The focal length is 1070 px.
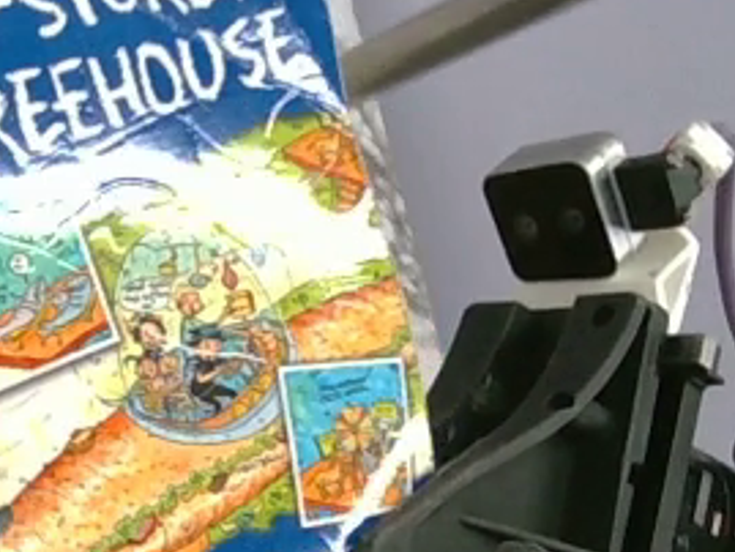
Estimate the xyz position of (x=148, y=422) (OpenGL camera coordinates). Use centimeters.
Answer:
(-4.6, -3.0, -21.8)

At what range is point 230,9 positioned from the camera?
9.98 inches

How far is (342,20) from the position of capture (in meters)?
0.901

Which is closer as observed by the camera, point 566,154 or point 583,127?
point 566,154

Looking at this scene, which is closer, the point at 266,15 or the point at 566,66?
the point at 266,15

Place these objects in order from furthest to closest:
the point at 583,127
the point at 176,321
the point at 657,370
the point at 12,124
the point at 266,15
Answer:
the point at 583,127, the point at 657,370, the point at 266,15, the point at 176,321, the point at 12,124

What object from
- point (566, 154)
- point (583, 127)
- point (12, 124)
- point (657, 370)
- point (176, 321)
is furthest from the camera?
point (583, 127)

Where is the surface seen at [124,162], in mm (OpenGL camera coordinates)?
(-51, 24, -226)

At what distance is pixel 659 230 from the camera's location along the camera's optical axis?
1.177ft

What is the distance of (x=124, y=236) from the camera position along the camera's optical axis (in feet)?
0.731

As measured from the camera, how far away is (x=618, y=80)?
84.9cm

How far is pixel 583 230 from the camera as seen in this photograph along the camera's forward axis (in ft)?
1.173

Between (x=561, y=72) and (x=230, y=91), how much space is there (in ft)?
2.144

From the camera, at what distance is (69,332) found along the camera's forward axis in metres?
0.209

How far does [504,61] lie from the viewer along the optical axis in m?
0.891

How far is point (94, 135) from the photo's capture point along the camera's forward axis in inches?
8.71

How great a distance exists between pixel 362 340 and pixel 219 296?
43 millimetres

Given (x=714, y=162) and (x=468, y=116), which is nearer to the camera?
(x=714, y=162)

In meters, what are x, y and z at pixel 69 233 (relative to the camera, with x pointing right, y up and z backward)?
(-0.060, 0.009, -0.213)

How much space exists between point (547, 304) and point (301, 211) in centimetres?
13.4

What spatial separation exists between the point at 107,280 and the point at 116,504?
4.6 centimetres
